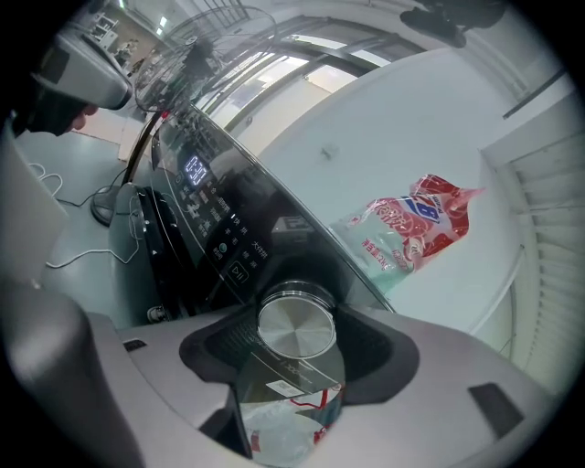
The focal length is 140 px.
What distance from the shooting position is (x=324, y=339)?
0.259ft

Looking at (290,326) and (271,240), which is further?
(271,240)

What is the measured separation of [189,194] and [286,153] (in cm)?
96.5

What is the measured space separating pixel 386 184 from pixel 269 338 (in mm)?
988

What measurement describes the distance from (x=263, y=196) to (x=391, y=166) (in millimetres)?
1005

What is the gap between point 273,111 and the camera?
4.147 feet

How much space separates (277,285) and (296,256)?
28mm

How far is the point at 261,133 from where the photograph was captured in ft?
4.282

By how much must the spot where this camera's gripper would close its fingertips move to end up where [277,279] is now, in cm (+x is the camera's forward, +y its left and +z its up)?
(0.5, 0.8, 1.6)

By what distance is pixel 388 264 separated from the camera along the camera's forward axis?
5.88 inches

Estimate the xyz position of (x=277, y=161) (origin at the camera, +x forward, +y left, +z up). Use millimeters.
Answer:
(932, 133, 542)

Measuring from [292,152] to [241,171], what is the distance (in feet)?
3.140

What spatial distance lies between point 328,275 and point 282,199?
2.85 inches

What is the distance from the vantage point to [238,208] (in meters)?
0.111

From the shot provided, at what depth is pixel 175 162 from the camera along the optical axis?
0.131m

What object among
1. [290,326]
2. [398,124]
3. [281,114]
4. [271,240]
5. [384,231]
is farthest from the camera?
[281,114]

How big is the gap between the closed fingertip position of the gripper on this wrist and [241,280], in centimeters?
4.2

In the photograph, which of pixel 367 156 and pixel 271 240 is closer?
pixel 271 240

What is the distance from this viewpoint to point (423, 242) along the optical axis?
0.140 m

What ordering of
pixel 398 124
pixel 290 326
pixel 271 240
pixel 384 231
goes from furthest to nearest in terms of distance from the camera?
pixel 398 124 > pixel 384 231 > pixel 271 240 > pixel 290 326

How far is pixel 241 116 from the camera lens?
1368 mm

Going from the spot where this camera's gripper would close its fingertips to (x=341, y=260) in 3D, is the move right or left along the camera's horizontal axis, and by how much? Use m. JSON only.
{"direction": "right", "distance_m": 0.041}

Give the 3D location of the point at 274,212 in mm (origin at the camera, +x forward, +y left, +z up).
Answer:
(105, 16, 18)

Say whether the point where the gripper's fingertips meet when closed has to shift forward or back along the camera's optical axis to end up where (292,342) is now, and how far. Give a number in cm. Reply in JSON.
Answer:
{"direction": "back", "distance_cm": 2.4}

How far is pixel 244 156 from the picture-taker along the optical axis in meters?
0.112

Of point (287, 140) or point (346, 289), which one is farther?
point (287, 140)

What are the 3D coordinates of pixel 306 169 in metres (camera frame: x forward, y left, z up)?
(0.884, -0.075, 0.449)
